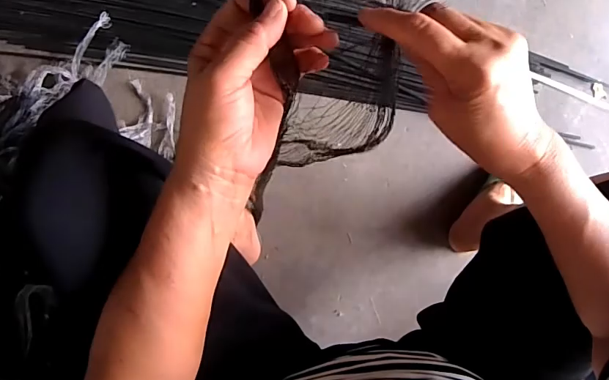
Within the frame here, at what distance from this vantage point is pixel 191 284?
0.30m

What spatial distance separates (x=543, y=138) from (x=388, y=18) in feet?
0.41

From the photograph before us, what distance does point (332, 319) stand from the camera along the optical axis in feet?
2.45

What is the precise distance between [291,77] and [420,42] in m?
0.10

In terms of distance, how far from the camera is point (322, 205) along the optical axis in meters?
0.74

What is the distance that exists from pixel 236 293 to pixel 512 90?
0.30m

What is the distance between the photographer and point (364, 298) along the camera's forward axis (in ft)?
2.48

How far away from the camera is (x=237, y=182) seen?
0.934ft

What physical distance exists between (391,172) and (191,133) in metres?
0.54

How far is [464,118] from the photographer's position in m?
0.25

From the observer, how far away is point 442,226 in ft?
2.54

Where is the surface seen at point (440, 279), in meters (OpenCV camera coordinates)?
(0.240, 0.164, 0.773)

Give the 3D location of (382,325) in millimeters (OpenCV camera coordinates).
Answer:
(135, 238, 757)

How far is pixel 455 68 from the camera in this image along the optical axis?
229 millimetres

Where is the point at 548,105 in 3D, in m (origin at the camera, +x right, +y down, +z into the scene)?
(0.477, -0.147, 0.778)

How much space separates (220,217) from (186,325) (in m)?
0.09

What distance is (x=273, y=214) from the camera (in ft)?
2.45

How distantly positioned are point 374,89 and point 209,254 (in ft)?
0.51
